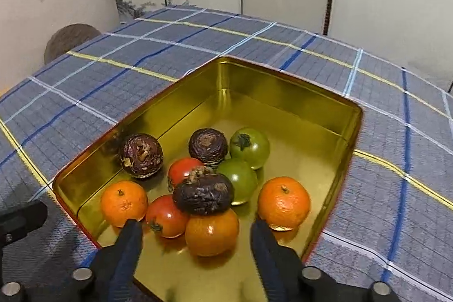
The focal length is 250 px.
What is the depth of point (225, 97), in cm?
30.1
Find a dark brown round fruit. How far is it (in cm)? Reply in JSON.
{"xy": [141, 153], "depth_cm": 20.9}
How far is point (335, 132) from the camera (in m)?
0.241
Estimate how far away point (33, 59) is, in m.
1.298
